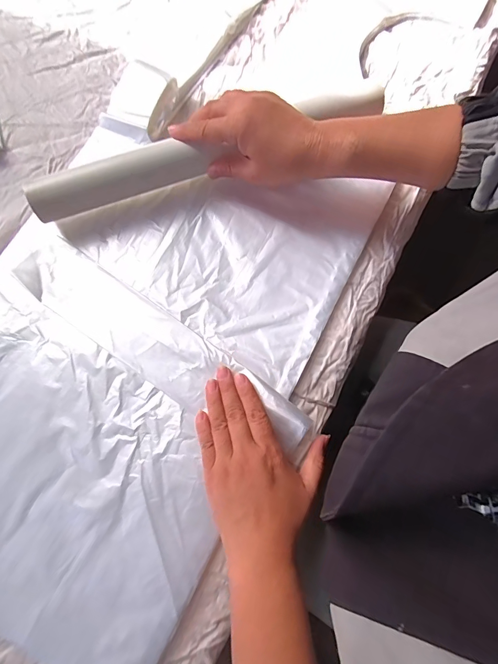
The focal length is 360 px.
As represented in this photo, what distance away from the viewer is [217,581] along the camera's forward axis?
0.968 ft

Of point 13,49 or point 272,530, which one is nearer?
point 272,530

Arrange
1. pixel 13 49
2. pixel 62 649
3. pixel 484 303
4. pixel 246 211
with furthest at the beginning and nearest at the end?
pixel 13 49 → pixel 246 211 → pixel 62 649 → pixel 484 303

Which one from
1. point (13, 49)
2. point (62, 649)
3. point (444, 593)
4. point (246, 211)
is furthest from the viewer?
point (13, 49)

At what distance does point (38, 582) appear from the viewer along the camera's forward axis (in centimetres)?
28.4

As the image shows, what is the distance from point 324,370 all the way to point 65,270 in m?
0.270

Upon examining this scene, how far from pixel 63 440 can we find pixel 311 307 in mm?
257

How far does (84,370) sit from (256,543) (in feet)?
0.682

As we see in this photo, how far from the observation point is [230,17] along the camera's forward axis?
0.430 meters

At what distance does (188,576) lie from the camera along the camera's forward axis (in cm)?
28.8

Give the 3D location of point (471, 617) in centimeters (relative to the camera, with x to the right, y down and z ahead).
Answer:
(9.6, 12.4, 15.5)

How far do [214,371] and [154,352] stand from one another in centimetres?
5.9

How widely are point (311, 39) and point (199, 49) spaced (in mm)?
142

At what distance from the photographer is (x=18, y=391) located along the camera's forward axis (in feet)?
1.051

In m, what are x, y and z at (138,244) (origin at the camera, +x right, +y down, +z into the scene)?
(-0.112, -0.089, 0.363)

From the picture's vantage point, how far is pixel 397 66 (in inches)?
16.62

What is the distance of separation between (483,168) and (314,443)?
0.263 meters

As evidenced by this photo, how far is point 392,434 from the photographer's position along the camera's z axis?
5.97 inches

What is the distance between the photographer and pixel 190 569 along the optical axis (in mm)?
289

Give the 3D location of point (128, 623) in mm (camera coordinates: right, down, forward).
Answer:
(-94, 226, 278)

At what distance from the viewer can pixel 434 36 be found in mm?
436

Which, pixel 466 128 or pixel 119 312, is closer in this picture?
pixel 466 128

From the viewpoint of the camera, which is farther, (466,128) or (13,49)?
(13,49)
